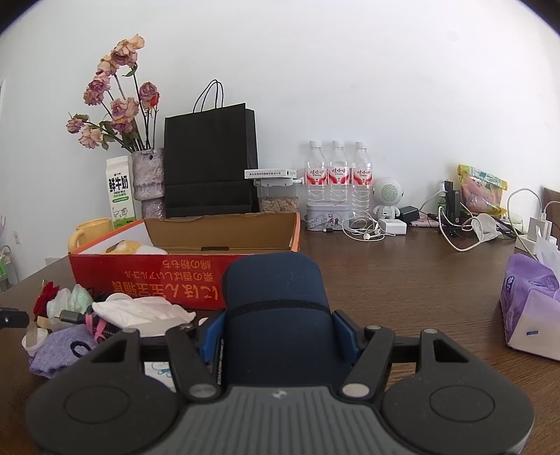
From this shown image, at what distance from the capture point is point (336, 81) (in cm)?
62.0

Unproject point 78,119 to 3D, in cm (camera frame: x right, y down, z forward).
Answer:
(-63.8, -42.2, 55.6)

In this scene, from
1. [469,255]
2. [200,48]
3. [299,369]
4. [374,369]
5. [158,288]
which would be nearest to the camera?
[374,369]

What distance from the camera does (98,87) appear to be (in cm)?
45.0

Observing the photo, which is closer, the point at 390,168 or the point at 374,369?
the point at 374,369

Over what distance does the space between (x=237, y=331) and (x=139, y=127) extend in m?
0.82

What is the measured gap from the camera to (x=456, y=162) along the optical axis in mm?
640

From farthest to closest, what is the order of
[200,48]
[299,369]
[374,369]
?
[200,48]
[299,369]
[374,369]

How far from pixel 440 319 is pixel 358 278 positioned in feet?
0.46

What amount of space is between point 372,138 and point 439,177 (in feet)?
0.80

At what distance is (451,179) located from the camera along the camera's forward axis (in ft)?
2.16

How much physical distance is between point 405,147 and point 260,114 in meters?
0.43

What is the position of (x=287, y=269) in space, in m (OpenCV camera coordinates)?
(0.004, 0.008, 0.132)

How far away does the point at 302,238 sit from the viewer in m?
0.56

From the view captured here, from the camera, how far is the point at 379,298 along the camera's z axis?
1.012ft

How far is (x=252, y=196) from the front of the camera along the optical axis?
2.139ft

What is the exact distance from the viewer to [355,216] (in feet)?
2.18

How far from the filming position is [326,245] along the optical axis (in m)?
0.52

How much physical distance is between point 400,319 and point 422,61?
788 mm

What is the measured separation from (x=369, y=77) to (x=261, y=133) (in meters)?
0.37

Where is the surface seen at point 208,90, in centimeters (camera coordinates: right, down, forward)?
(-21.7, -48.9, 65.3)

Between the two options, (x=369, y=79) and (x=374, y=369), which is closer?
(x=374, y=369)
